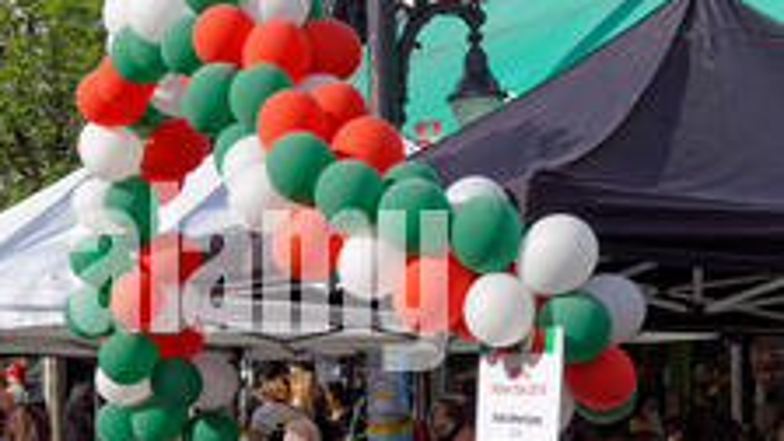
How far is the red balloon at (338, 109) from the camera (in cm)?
785.2
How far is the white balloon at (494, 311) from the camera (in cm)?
694.9
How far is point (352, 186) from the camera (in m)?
7.371
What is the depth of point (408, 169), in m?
7.441
